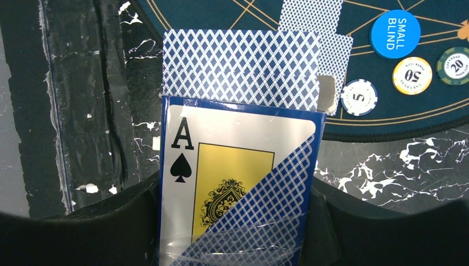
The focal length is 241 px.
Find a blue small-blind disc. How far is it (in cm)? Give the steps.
Pixel: (394, 33)
Edge pixels: (370, 34), (420, 34)
Span in pixels = 420 - 370 = 50 px
Physical span ≈ 5.1 cm
Depth = focal length · physical span / span in pixels = 241 · 5.1 / 50 = 24.6 cm
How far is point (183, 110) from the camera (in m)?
0.10
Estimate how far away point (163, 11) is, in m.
0.27
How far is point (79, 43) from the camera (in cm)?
28.8
